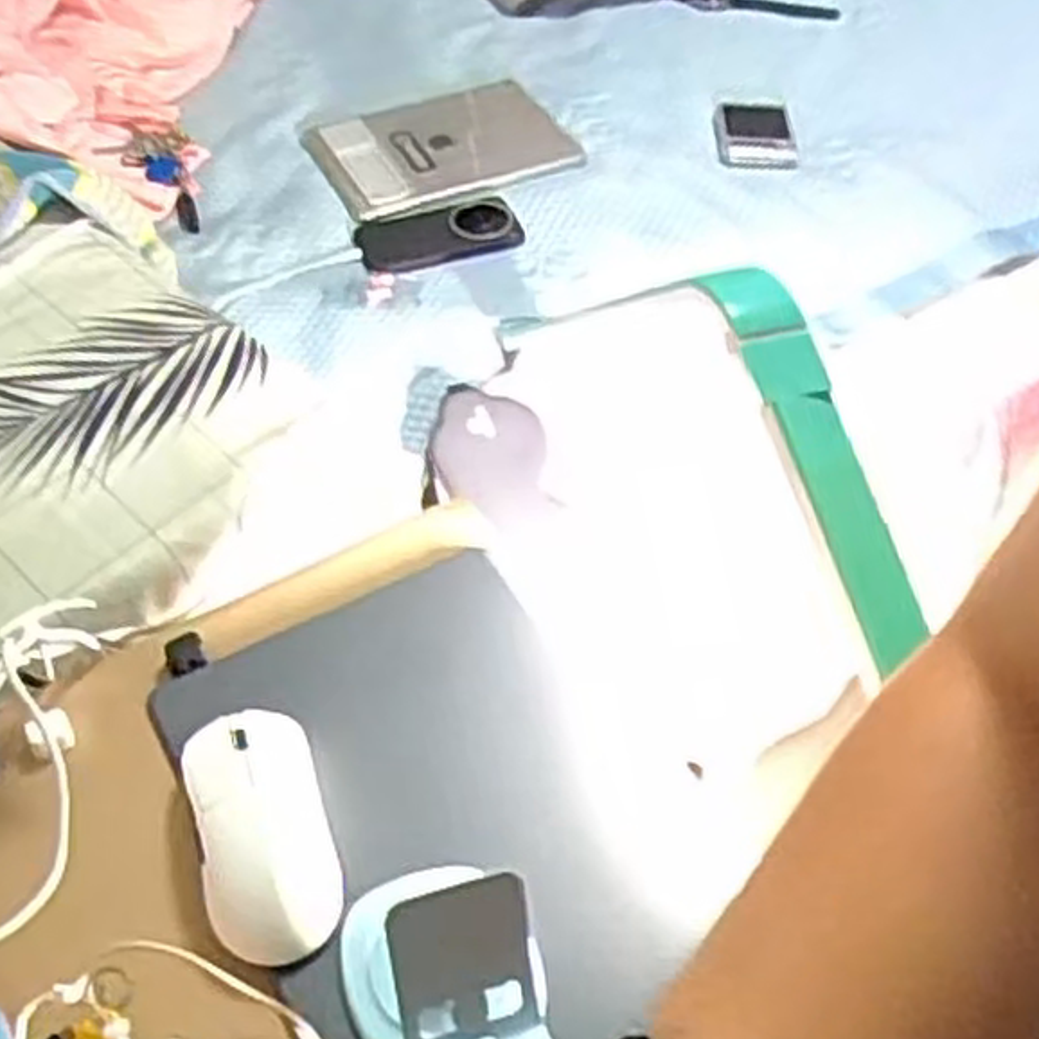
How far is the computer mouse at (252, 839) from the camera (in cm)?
60.1
